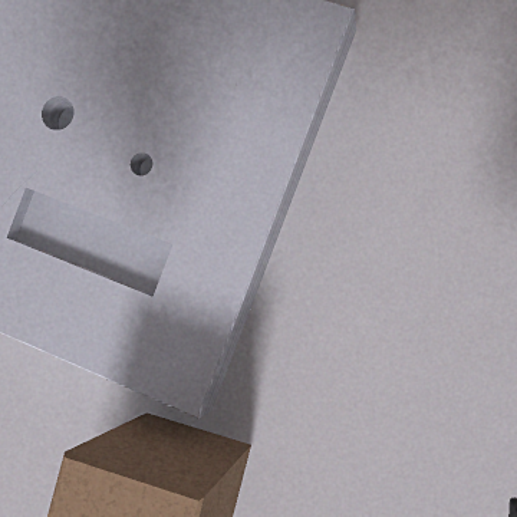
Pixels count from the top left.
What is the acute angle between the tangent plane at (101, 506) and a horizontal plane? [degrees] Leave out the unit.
0

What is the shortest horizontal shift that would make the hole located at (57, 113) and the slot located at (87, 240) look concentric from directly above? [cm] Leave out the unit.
3.8

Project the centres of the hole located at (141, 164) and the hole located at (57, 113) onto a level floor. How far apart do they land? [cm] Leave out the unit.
3.0

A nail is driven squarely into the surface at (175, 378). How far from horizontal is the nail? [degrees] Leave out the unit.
90

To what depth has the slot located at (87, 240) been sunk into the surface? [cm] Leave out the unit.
0.5

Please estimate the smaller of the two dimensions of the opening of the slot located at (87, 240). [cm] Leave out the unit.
1.5

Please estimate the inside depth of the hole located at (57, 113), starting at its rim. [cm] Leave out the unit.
0.9

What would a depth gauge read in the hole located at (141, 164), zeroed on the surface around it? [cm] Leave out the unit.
0.7

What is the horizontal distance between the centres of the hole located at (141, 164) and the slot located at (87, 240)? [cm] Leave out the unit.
2.6

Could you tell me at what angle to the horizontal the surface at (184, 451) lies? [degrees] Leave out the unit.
90

